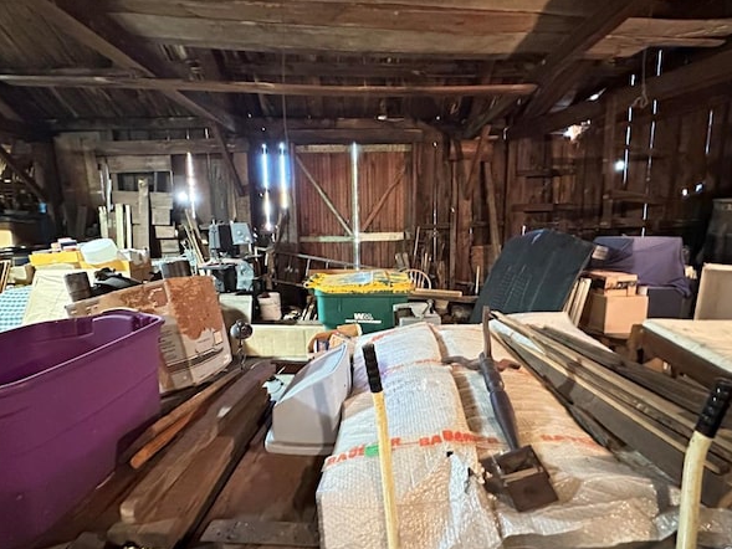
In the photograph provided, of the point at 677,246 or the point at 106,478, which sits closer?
the point at 106,478

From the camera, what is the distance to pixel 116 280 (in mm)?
2040

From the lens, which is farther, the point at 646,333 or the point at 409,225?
the point at 409,225

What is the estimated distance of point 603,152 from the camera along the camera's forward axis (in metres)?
5.24

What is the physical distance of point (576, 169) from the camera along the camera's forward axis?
568cm

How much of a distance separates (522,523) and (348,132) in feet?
17.8

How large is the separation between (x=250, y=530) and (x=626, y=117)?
22.0 feet

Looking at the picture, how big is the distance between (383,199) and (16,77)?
430 cm

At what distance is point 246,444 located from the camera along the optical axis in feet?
4.27

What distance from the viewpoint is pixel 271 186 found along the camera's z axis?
18.8 ft

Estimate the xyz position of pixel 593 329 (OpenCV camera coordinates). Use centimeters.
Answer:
(185, 45, 301)

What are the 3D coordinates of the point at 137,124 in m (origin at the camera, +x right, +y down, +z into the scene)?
(-3.40, -2.23, 5.66)

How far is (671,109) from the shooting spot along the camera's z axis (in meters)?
5.22

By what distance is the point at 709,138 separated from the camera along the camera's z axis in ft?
17.1

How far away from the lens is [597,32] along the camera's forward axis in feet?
7.99

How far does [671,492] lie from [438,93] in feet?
11.6

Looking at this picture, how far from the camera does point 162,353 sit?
1.58 metres

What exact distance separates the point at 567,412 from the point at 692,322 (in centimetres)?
164

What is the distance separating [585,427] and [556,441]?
18cm

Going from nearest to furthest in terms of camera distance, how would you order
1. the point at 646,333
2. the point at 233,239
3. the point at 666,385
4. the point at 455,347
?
the point at 666,385 → the point at 455,347 → the point at 646,333 → the point at 233,239

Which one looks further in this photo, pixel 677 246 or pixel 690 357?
pixel 677 246

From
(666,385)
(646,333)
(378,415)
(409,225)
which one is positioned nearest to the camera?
(378,415)

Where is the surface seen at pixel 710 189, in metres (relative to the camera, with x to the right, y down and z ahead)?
(4.91, -1.22, 5.25)
